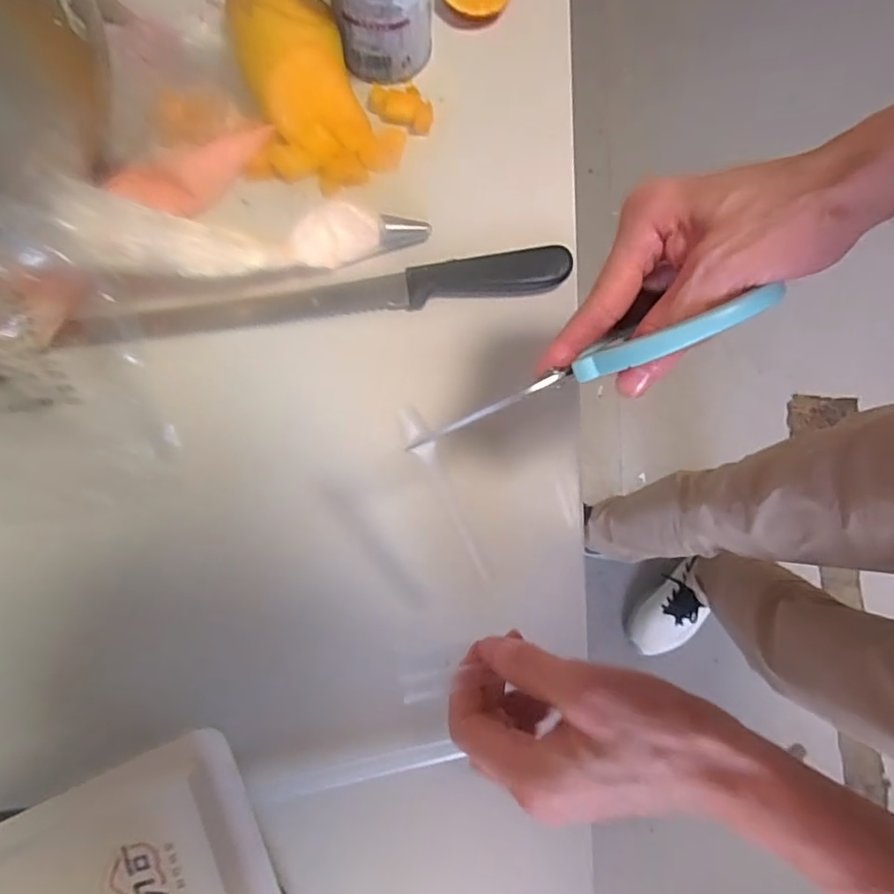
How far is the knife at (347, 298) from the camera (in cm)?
41.7
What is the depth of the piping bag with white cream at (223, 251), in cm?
39.0
